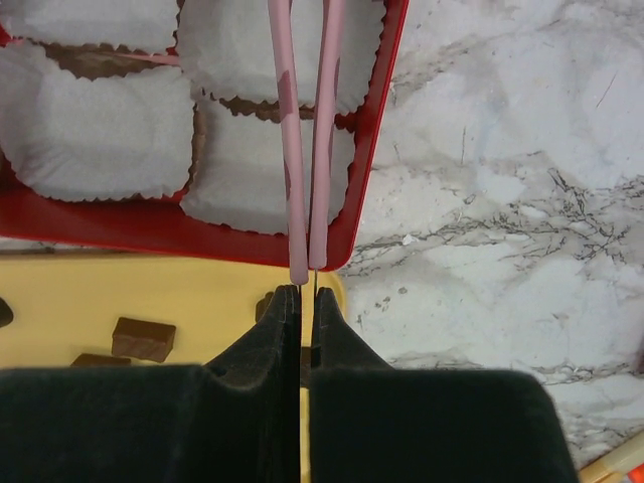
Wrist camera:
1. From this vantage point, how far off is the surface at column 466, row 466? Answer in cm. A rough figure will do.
3 centimeters
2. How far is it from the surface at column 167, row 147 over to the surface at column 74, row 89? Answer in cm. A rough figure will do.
5 centimeters
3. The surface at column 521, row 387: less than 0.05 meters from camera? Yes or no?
Yes
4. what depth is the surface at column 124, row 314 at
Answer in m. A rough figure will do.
0.25 meters
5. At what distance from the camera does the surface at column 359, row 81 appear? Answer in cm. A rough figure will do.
19 centimeters
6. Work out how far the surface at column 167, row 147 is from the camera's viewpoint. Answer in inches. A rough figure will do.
8 inches
